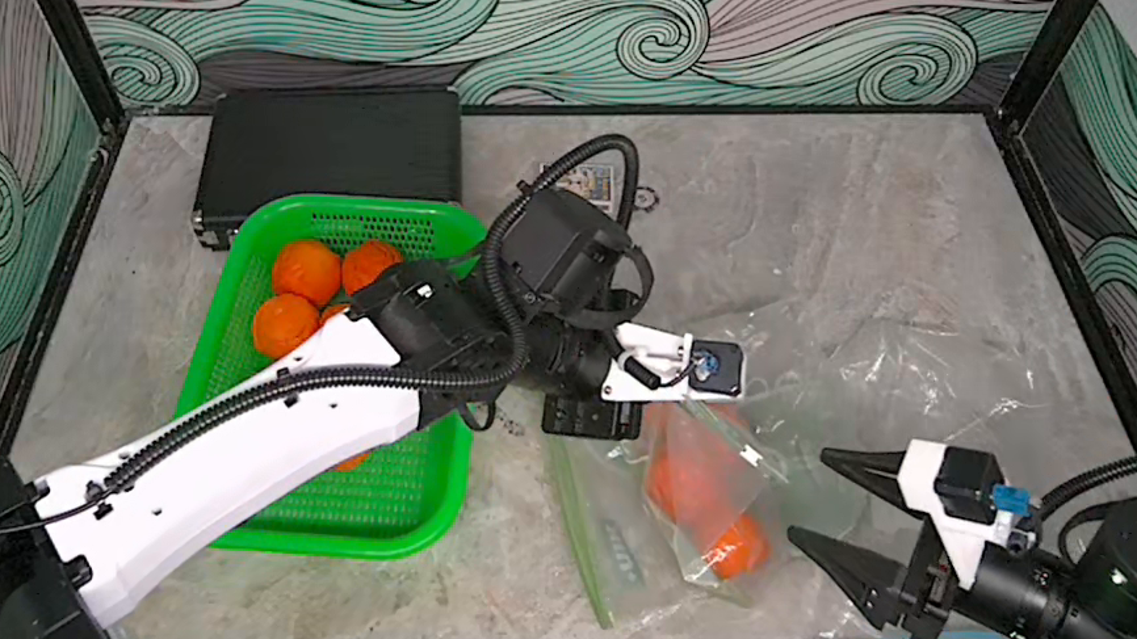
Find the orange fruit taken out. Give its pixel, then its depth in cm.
(310, 273), 97.9 cm
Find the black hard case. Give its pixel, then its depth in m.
(259, 148), 1.122 m
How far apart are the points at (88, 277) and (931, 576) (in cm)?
89.9
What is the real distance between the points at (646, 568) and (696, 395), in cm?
32.9
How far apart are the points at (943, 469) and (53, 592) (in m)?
0.454
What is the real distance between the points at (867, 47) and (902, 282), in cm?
32.1
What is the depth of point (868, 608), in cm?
60.1
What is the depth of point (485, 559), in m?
0.870
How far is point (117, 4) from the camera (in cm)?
115.7
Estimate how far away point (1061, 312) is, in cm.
104.8
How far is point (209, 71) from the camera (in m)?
1.223
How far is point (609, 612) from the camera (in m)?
0.805
